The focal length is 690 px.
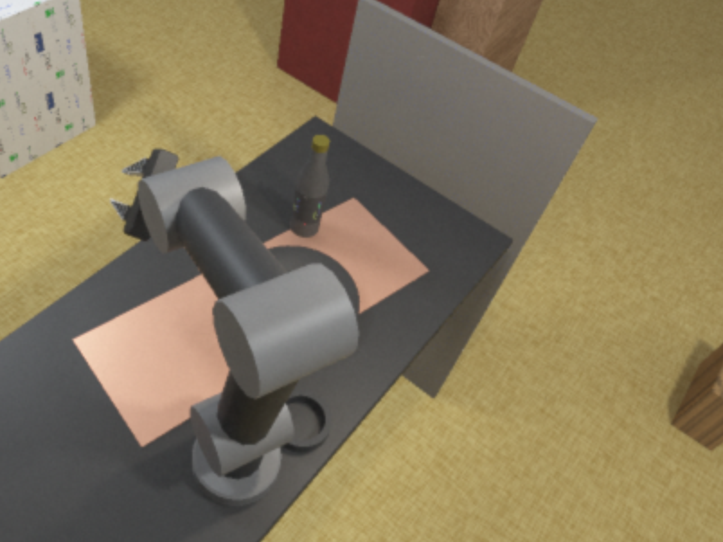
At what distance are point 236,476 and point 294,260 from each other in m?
0.45

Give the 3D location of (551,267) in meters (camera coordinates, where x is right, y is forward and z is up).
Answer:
(0.697, 2.648, 0.015)

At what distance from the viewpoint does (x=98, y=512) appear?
3.221ft

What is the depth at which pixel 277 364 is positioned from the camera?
2.102 ft

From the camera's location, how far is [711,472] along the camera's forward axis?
2247mm

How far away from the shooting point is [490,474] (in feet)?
6.86

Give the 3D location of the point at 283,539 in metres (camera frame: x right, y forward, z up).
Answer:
(-0.209, 1.853, -0.708)

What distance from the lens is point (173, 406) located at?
1.10 meters

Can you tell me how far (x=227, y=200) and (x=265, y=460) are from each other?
410 mm

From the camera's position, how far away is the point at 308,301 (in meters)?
0.66

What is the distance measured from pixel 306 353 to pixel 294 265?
26.28 inches

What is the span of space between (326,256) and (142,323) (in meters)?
0.36

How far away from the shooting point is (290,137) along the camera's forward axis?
154.6 cm

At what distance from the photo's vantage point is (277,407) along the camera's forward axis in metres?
0.81

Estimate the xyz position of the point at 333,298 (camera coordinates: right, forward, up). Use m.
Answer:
(-0.028, 0.670, -0.026)

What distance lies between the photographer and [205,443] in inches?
36.95

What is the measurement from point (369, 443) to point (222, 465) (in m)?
1.21
